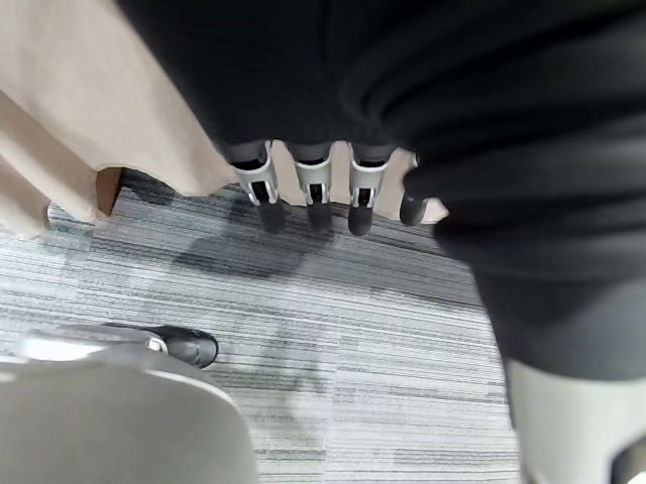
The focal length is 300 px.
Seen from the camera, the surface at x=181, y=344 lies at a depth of 19.9 inches.
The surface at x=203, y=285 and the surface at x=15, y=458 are 19.3 inches apart.
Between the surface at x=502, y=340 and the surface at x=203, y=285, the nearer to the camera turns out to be the surface at x=502, y=340.
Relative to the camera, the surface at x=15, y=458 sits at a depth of 5.9 inches.
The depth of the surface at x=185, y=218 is 25.1 inches.
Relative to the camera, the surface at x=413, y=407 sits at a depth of 28.8 inches.
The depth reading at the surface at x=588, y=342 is 2.5 inches.
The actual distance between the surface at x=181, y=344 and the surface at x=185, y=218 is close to 10.4 inches.
